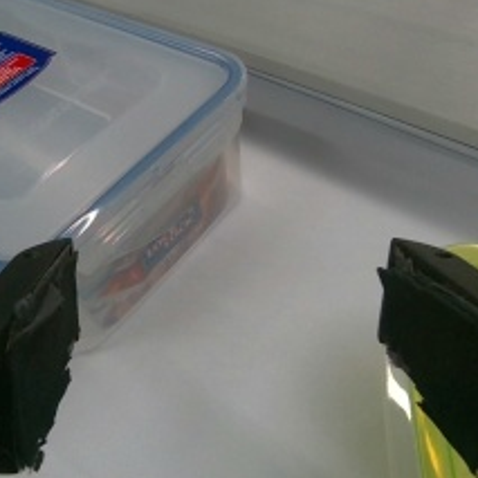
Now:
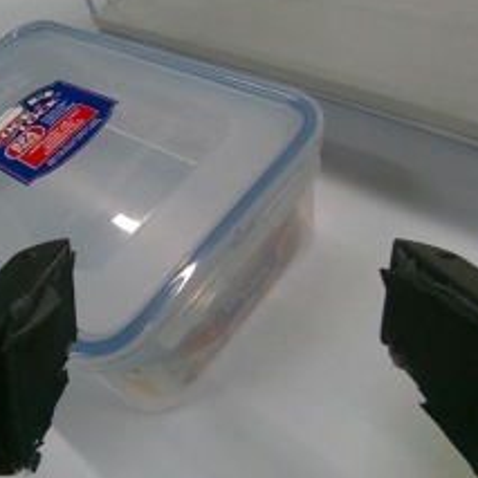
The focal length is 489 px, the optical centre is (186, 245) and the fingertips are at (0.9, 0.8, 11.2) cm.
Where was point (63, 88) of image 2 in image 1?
[4, 39]
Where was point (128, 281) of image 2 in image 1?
[46, 211]
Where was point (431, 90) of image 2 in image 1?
[357, 72]
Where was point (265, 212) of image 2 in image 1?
[185, 154]
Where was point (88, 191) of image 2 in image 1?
[18, 131]
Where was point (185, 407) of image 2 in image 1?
[105, 350]
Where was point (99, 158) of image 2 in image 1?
[31, 103]
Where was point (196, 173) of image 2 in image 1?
[122, 118]
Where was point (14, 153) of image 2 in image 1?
out of view
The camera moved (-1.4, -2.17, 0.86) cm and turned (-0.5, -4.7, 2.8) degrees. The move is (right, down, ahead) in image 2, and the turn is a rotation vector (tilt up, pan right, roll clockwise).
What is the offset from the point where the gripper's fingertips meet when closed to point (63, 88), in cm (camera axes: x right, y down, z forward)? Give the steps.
In image 1: (4, 39)
Lens distortion: small
With the camera's turn undone = (4, 39) rotated by (0.5, 4.7, -2.8) degrees = (38, 48)
Parallax in y = 48 - 88 = -40 px
Pixels from centre = 48 - 245 = -197 px
Depth = (focal length × move down - pixels from centre × move ahead) / parallax = (489 × (-2.17) - (-197) × 0.86) / (-40) = (-1061.13 - (-169.42)) / (-40) = -891.71 / (-40) = 22.3 cm
Right of the camera = (x - centre x) × depth / focal length = (63 - 186) × 22.3 / 489 = -5.6 cm
Down from the camera = (y - centre y) × depth / focal length = (88 - 245) × 22.3 / 489 = -7.2 cm
From the fingertips = (right, down, depth) - fingertips = (-5.6, -7.2, 22.3) - (0.9, 0.8, 11.2) = (-6.5, -8.0, 11.1) cm
Is that point where the fingertips would close? no
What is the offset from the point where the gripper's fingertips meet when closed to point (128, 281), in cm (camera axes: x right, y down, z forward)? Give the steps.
In image 1: (46, 211)
Lens distortion: small
With the camera's turn undone = (46, 211) rotated by (0.5, 4.7, -2.8) degrees = (87, 213)
Parallax in y = 213 - 281 = -68 px
Pixels from centre = 213 - 245 = -32 px
Depth = (focal length × move down - pixels from centre × move ahead) / parallax = (489 × (-2.17) - (-32) × 0.86) / (-68) = (-1061.13 - (-27.52)) / (-68) = -1033.61 / (-68) = 15.2 cm
Right of the camera = (x - centre x) × depth / focal length = (128 - 186) × 15.2 / 489 = -1.8 cm
Down from the camera = (y - centre y) × depth / focal length = (281 - 245) × 15.2 / 489 = 1.1 cm
From the fingertips = (right, down, depth) - fingertips = (-1.8, 1.1, 15.2) - (0.9, 0.8, 11.2) = (-2.7, 0.3, 4.0) cm
Is that point where the fingertips would close? no
